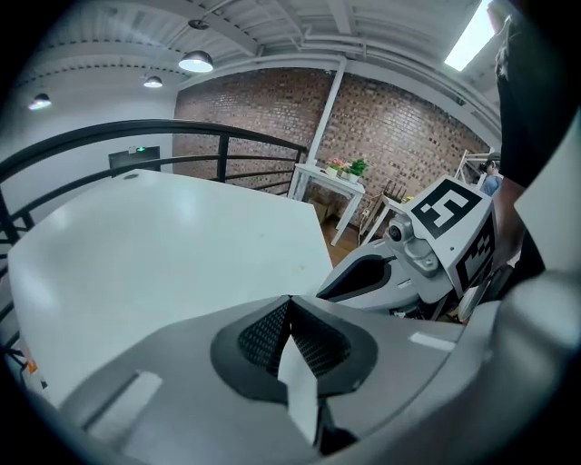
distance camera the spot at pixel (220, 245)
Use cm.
22.5 centimeters
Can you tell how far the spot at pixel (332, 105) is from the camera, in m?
1.652 meters
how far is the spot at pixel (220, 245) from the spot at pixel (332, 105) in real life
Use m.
2.548 meters
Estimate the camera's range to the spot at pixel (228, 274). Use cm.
18.5 centimeters
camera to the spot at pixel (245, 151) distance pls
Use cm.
263.5 centimeters
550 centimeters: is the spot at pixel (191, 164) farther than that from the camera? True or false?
false
